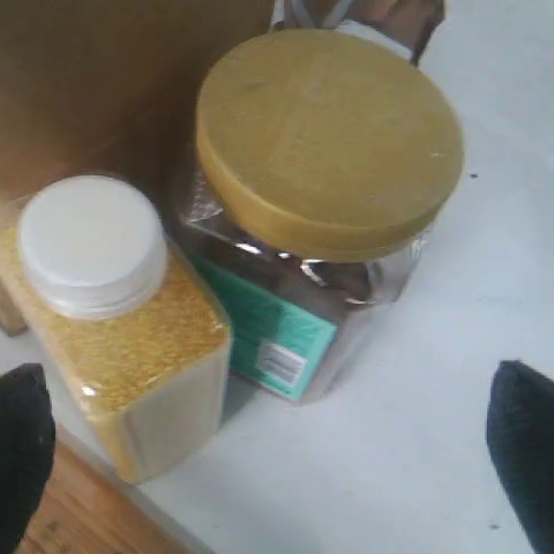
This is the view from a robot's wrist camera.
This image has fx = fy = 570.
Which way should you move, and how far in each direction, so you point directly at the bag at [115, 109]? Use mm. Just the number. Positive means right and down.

-58, -46

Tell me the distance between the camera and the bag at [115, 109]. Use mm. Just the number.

218

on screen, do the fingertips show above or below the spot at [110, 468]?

above

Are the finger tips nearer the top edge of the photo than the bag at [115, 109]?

no

